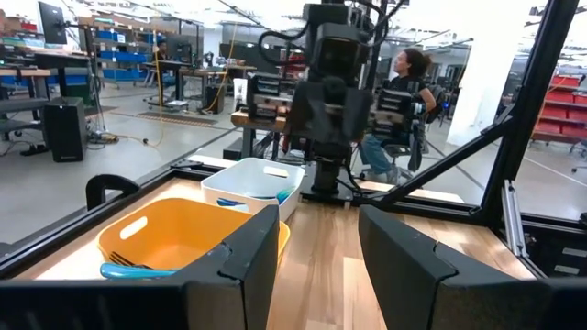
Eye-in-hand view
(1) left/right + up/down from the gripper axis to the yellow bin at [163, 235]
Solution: 20.5 cm to the left; 18.7 cm down
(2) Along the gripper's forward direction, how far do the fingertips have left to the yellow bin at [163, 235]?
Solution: approximately 27.7 cm
